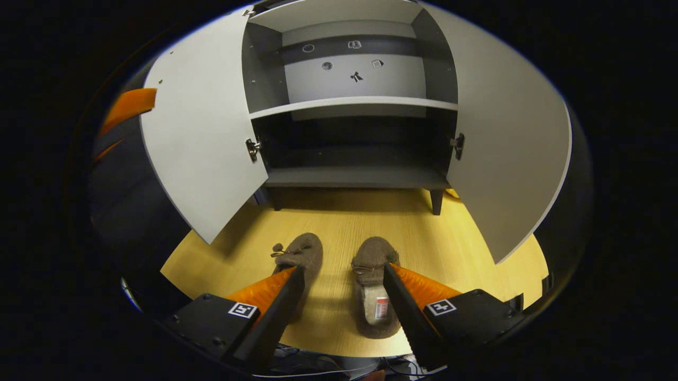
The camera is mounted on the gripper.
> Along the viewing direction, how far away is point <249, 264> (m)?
0.33 m
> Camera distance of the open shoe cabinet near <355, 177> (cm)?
39 cm
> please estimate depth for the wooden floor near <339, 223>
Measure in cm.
43 cm
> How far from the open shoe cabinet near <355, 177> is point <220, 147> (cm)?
30 cm
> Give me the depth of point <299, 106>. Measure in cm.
29 cm
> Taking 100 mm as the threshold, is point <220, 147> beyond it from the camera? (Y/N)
Y
